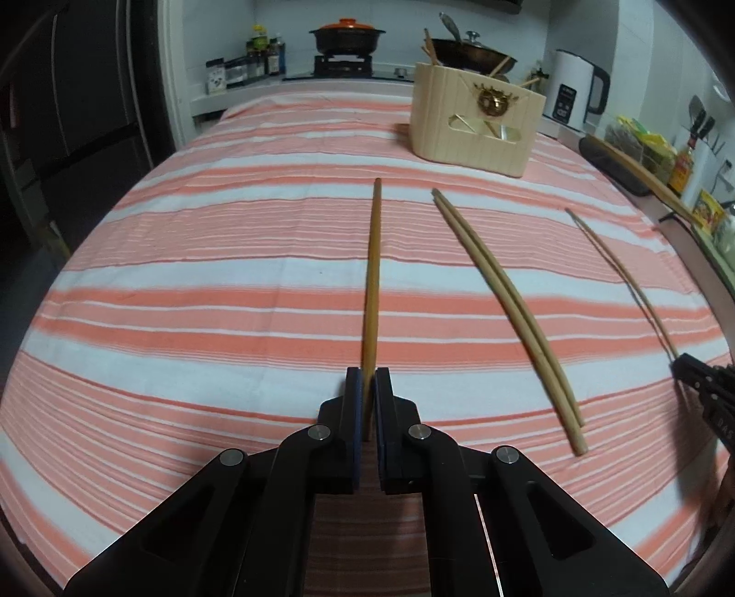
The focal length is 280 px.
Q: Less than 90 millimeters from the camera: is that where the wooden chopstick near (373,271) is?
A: no
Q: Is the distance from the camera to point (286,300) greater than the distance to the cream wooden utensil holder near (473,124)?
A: no
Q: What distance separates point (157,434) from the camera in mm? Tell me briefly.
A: Estimated at 103 millimeters.
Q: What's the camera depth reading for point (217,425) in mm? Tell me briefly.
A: Approximately 111 millimeters.
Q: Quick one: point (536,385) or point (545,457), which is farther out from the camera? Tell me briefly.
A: I'd go with point (536,385).
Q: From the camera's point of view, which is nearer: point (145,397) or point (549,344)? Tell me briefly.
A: Point (145,397) is nearer the lens.
